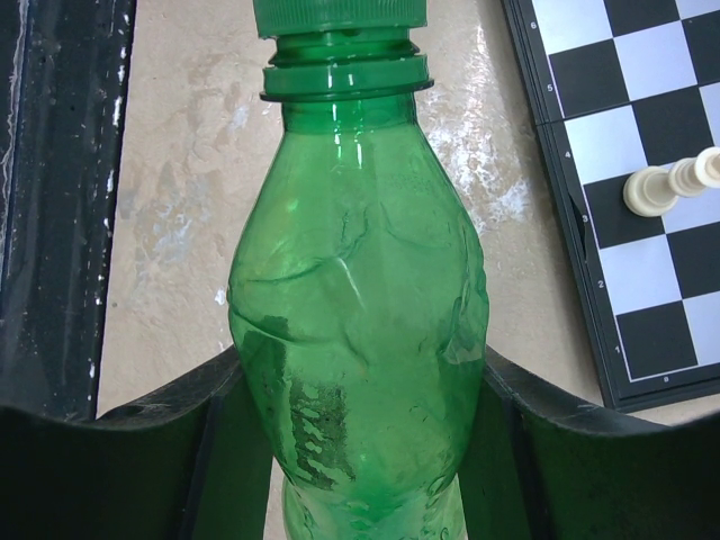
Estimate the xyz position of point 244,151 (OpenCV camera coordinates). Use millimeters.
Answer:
(-75, -75, 265)

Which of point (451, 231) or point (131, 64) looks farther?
point (131, 64)

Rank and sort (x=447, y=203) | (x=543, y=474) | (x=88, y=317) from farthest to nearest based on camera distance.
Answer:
(x=88, y=317), (x=447, y=203), (x=543, y=474)

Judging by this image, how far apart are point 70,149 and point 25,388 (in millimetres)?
148

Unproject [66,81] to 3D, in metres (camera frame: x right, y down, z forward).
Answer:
(-0.185, -0.120, 0.268)

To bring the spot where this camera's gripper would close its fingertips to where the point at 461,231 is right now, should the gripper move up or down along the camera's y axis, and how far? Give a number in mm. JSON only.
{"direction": "up", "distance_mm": 27}

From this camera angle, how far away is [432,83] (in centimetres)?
8.0

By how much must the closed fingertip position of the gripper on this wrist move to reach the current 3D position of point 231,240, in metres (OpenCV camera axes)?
(-0.081, -0.040, 0.115)

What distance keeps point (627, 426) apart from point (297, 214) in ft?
0.205

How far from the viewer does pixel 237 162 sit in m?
0.265

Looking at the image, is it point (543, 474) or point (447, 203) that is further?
point (447, 203)

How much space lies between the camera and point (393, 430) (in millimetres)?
87

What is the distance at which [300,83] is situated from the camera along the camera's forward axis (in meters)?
0.072

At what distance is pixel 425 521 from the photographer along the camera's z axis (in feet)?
0.350

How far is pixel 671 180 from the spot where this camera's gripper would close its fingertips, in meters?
0.158

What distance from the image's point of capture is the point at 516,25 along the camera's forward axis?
0.236 m

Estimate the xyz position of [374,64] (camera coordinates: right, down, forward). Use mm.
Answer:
(1, -34, 70)

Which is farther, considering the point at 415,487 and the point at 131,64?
the point at 131,64

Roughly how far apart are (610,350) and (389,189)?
7.97 inches

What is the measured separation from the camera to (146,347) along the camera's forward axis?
0.267 metres

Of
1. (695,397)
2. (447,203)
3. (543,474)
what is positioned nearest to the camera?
(543,474)

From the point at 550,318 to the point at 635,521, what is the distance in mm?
218

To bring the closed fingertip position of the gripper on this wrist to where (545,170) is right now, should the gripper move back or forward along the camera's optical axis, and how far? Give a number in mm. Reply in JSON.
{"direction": "forward", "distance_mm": 94}

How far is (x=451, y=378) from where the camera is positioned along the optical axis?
3.54 inches

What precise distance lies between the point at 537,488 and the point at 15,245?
31.9cm

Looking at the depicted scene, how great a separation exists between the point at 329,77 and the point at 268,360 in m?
0.053

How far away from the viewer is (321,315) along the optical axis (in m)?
0.080
